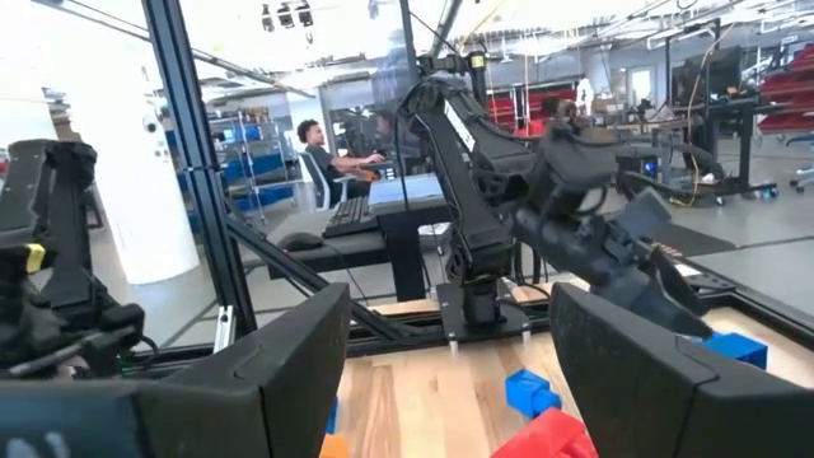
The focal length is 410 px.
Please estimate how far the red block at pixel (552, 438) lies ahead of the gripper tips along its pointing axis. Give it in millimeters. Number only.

184

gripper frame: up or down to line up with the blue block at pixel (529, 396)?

down

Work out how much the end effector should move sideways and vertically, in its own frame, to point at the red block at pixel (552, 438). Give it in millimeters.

right: 116 and down: 250

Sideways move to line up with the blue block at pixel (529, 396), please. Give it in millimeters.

right: 116

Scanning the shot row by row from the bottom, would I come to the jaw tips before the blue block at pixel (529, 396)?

no

